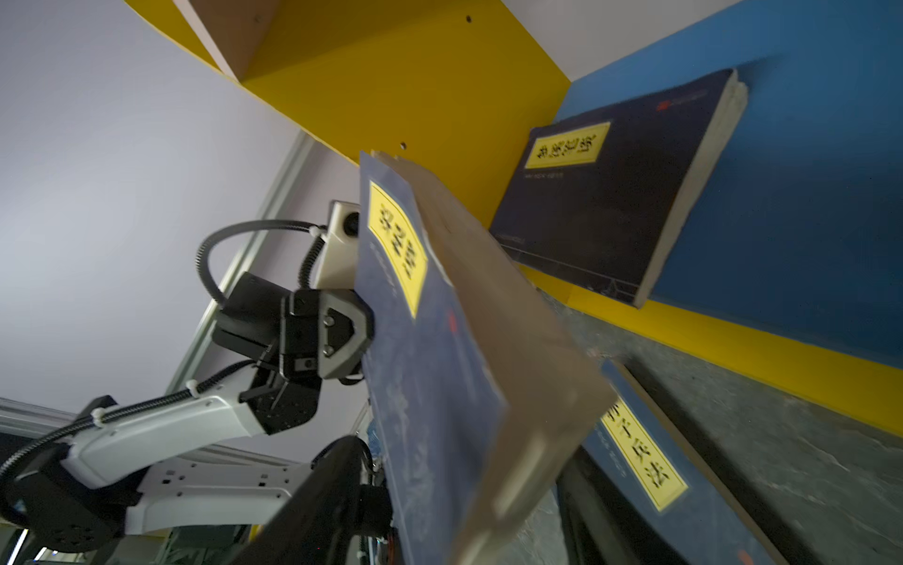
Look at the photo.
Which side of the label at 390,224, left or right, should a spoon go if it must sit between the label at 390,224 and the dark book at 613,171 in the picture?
Right.
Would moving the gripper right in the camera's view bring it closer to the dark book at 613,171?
Yes.
